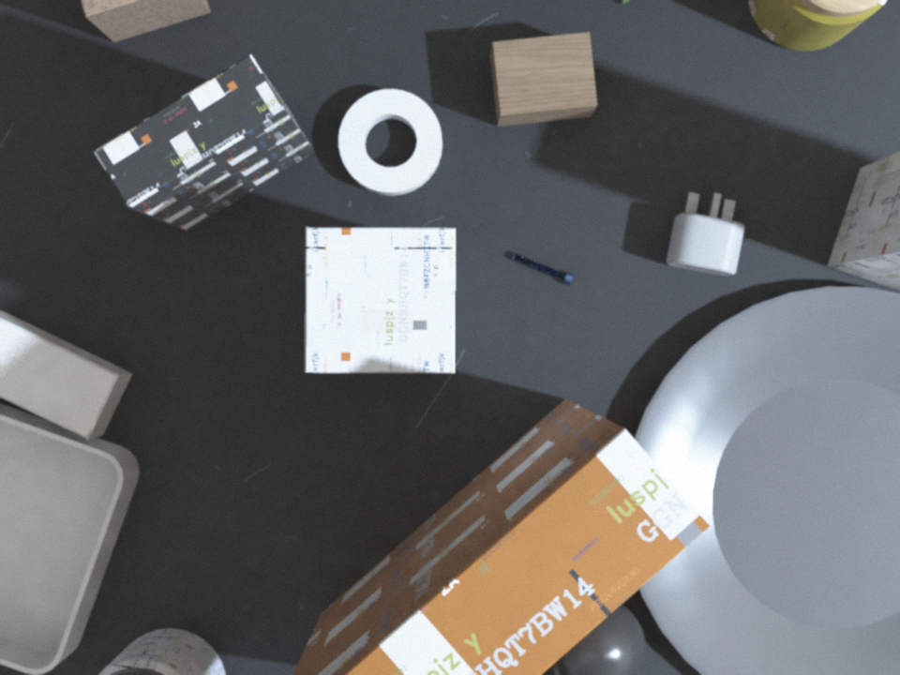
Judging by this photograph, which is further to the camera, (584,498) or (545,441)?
(545,441)

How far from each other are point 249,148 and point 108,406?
0.648ft

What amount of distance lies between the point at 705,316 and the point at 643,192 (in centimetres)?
8.4

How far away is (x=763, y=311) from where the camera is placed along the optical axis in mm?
893

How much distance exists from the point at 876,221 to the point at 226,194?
36.9 centimetres

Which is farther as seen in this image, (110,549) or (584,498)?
(110,549)

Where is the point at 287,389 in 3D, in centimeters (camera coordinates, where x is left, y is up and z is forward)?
(9.9, -3.2, 91.3)

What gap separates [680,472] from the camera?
35.51 inches

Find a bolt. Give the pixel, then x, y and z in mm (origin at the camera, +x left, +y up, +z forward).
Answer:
(546, 269), at (-58, 41, 908)

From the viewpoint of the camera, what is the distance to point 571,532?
60.3 cm

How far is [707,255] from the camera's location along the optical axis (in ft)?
2.872

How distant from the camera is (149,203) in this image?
2.526 ft

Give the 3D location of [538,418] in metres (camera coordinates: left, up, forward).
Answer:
(-0.054, -0.049, 0.913)

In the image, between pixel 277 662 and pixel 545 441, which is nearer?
pixel 545 441

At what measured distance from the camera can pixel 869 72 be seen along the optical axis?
91.4 centimetres

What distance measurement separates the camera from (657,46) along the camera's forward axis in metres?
0.914

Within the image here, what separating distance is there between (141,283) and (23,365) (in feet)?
0.285

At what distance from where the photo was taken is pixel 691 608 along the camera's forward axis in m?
0.898
